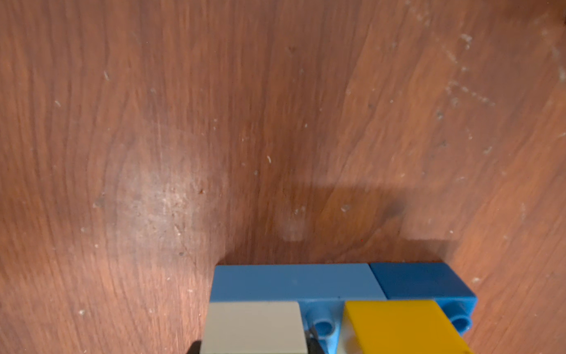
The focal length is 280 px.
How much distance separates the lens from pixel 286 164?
3.82 inches

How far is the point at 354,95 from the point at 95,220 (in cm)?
10.0

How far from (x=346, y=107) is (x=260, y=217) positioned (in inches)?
1.82

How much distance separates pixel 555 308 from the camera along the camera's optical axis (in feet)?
0.431

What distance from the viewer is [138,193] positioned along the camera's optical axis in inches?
3.74

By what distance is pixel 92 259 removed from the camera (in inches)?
4.00

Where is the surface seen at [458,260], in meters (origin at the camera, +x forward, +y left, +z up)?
(0.117, -0.072, -0.033)

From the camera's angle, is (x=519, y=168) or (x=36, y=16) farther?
(x=519, y=168)

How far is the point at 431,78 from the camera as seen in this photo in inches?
3.63

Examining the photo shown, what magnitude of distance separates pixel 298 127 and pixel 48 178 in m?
0.088

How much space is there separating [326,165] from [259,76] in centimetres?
3.5

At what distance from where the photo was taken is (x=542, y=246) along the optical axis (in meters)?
0.118

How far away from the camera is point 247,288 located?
0.319ft

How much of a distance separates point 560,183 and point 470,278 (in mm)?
45

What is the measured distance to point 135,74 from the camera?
83mm

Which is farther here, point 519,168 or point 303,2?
point 519,168

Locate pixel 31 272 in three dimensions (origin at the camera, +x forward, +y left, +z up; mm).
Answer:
(101, 101, -36)

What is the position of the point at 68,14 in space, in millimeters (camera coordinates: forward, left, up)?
(76, 60, 42)

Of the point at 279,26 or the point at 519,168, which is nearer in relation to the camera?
the point at 279,26

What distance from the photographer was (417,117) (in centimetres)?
9.6

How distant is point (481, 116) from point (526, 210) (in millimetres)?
44
